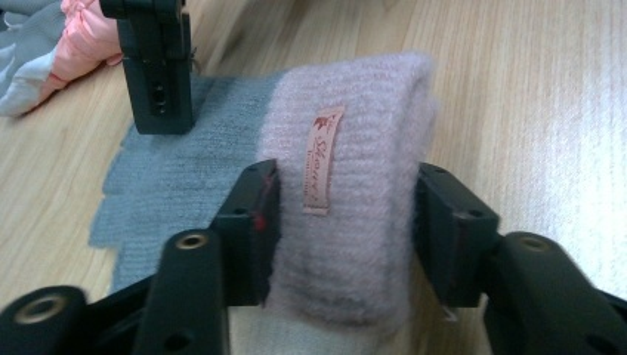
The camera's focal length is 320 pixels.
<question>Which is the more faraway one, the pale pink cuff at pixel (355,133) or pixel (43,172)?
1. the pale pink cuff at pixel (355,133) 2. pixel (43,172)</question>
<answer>2</answer>
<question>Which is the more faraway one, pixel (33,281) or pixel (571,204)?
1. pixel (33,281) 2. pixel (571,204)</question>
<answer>1</answer>
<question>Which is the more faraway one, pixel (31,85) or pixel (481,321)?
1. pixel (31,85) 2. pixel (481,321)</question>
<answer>1</answer>
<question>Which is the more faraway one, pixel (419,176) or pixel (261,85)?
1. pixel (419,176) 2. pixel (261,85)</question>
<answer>2</answer>
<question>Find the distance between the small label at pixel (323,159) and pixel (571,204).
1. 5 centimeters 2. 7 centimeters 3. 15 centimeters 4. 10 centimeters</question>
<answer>2</answer>
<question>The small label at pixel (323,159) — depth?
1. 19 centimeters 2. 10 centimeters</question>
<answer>2</answer>
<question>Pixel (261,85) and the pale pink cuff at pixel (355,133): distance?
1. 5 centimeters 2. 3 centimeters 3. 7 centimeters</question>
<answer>3</answer>
